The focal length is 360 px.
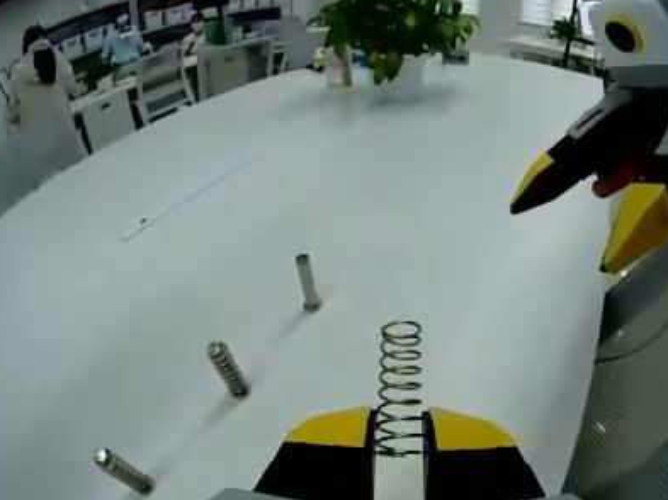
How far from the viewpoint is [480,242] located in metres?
0.38

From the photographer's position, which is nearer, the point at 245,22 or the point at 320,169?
the point at 320,169

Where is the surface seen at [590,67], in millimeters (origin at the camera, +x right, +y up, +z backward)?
(2064, 1570, -2150)

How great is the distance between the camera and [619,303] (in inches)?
10.51

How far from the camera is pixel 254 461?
21.9 centimetres

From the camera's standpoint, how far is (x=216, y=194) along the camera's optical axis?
535mm

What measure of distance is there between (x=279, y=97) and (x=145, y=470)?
3.235ft

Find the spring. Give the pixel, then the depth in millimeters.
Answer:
(400,383), 256 millimeters

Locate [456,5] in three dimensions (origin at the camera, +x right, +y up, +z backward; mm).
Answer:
(250, 559, -647)

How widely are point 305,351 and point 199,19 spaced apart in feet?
18.27

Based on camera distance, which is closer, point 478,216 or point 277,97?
point 478,216

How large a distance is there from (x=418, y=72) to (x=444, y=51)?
86 mm

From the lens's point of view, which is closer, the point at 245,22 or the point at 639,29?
the point at 639,29

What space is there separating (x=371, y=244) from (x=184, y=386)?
244 mm

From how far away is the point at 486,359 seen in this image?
0.26m

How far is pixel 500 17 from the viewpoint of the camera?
4.11 m

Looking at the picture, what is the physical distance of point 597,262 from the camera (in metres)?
0.32

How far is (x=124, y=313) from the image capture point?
1.146 feet

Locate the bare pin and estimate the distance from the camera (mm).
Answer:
(308, 284), 311 mm
